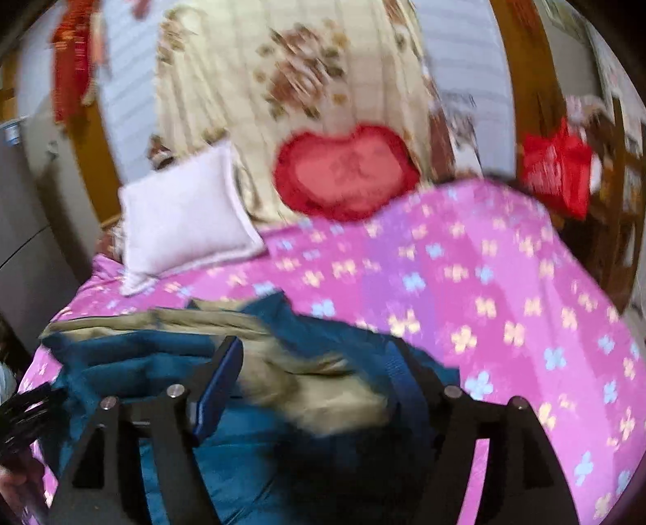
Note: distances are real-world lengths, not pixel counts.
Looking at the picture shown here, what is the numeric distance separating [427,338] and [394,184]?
533mm

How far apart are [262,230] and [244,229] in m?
0.110

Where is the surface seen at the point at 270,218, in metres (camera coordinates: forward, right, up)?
(0.757, -0.161, 0.136)

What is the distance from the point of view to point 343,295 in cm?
39.6

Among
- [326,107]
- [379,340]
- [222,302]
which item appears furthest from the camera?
[326,107]

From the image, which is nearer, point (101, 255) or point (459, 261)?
point (459, 261)

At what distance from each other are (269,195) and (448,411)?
0.785 m

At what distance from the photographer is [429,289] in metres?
0.374

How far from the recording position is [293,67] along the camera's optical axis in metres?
0.594

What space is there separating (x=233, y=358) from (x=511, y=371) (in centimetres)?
30.9

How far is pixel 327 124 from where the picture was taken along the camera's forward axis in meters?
0.735

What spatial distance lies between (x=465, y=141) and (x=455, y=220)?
1.570ft

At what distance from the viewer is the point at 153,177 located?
0.624 meters

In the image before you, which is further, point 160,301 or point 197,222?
point 197,222

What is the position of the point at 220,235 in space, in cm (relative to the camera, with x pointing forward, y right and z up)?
(59.2, -25.8, 7.1)

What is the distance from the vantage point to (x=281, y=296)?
0.357 meters

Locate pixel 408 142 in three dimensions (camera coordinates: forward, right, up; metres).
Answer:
(0.687, 0.268, 0.375)

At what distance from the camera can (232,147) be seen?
69.3 cm

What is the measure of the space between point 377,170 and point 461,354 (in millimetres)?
592

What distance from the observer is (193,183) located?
0.607 m

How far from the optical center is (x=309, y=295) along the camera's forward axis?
41.0 centimetres

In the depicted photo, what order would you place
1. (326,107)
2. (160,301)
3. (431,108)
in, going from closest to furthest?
(160,301) → (431,108) → (326,107)

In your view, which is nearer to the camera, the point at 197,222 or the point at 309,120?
the point at 197,222
